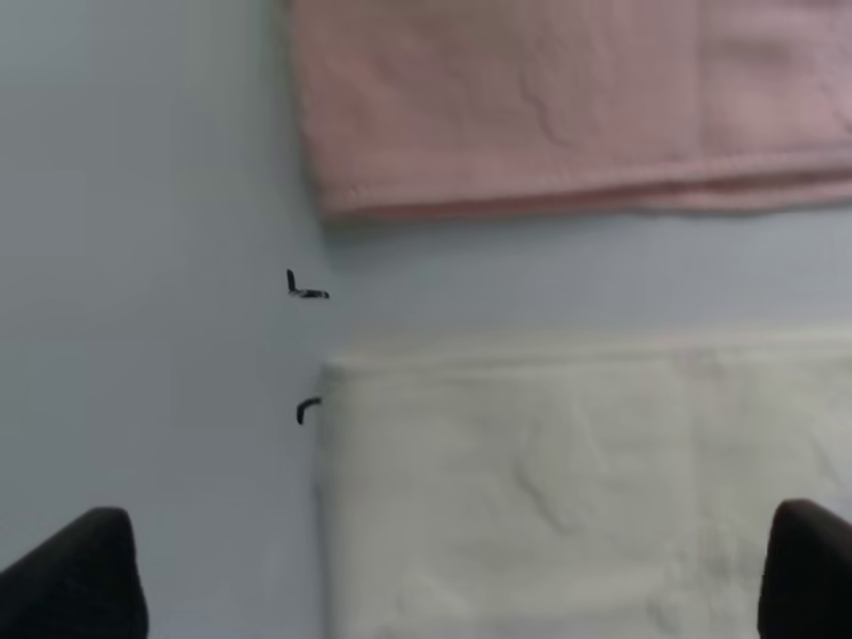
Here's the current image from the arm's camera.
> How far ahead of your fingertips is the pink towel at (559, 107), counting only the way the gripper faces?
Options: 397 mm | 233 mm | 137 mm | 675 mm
137 mm
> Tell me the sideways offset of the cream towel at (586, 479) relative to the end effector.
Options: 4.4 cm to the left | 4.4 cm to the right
4.4 cm to the right
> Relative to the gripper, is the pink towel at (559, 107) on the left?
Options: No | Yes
No
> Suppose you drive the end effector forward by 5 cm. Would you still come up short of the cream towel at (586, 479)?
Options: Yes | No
Yes
